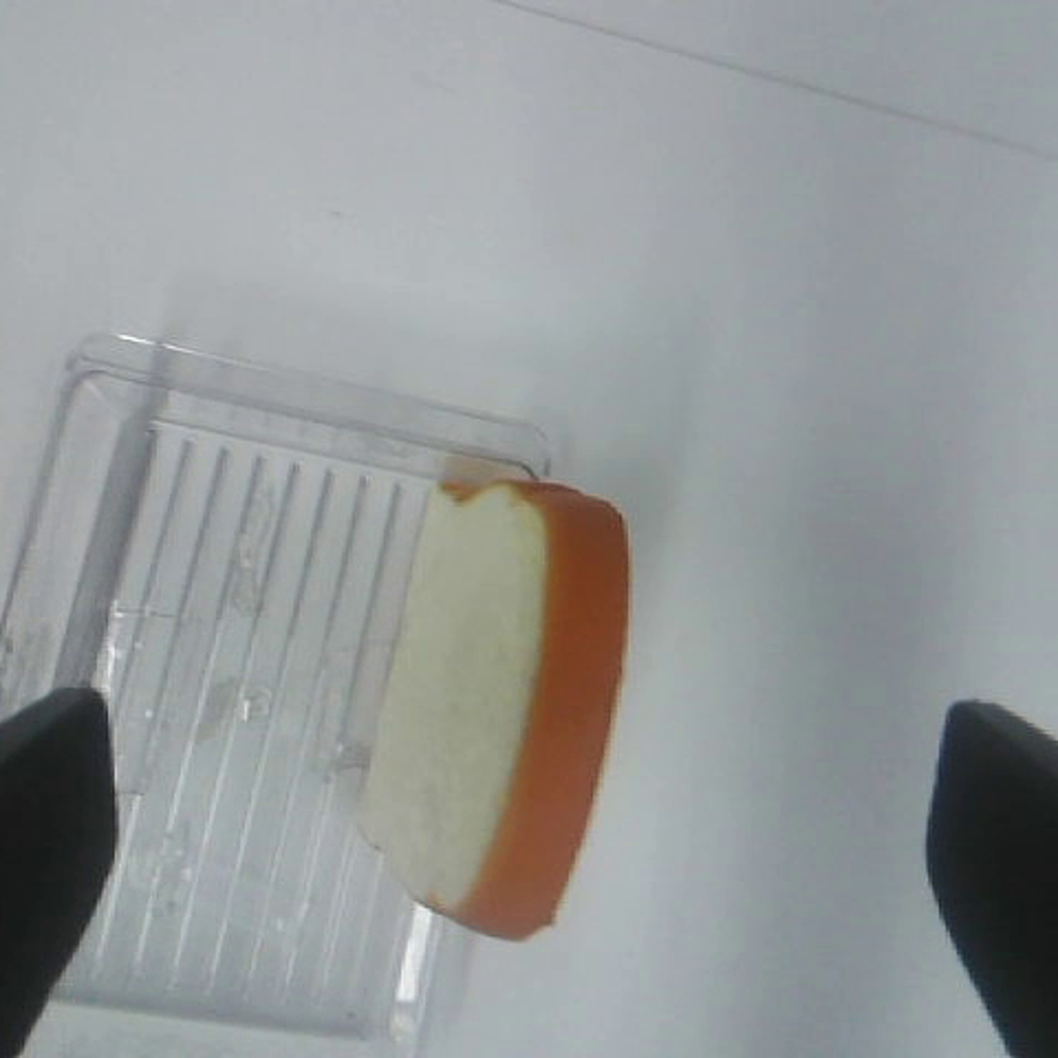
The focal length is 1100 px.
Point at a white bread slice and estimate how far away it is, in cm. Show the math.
Position in the image: (505, 666)
Opposite edges: (451, 916), (547, 486)
Size in the image = √((547 − 451)² + (916 − 486)²) = 441 px
Real size ≈ 9.5 cm
Depth = focal length × real size ÷ size in the image = 1100 × 9.5 ÷ 441 = 23.7 cm
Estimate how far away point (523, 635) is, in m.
0.228
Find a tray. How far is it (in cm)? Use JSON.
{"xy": [228, 516], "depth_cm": 34.1}
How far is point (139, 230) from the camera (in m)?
0.340
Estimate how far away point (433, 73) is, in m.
0.359
